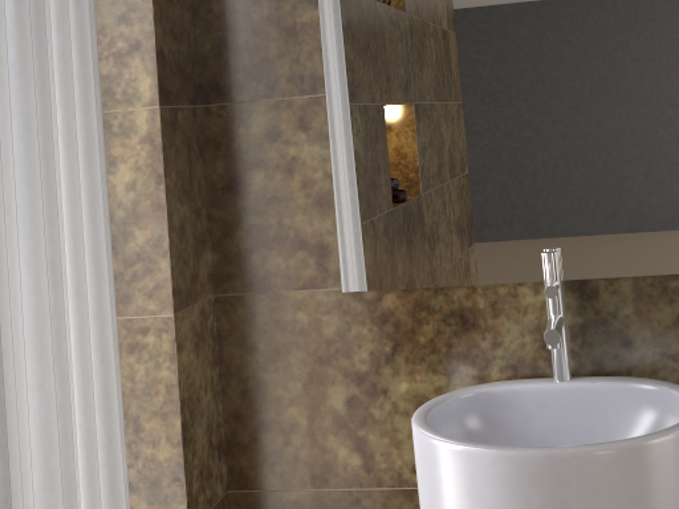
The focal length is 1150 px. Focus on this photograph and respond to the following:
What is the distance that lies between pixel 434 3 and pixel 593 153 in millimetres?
390

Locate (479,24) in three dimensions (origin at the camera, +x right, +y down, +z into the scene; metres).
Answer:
(0.25, -0.41, 2.03)

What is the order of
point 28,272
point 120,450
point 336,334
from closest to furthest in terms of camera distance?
point 28,272 < point 120,450 < point 336,334

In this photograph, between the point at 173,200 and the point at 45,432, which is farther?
the point at 173,200

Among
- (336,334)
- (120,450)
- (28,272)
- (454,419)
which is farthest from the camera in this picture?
(336,334)

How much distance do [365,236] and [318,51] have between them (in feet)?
1.15

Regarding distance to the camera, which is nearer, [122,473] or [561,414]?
[122,473]

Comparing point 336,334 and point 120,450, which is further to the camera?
point 336,334

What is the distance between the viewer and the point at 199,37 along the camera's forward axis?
2.17 meters

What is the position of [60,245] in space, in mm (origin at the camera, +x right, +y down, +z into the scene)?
(-371, -14, 1562)

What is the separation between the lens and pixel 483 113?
205 cm

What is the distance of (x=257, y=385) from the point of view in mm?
2223

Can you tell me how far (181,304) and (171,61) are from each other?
43 cm

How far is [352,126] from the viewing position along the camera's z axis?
2108 millimetres

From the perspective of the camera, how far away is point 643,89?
1978 millimetres

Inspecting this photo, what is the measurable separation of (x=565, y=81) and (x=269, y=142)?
0.56 meters

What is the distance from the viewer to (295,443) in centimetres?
222

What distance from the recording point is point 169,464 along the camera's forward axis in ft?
6.76

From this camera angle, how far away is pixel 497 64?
2.03 meters

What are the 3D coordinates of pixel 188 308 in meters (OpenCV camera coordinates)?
(-0.27, 0.09, 2.10)

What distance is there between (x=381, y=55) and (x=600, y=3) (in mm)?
406

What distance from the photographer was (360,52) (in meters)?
2.09

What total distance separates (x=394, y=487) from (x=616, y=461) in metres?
0.62
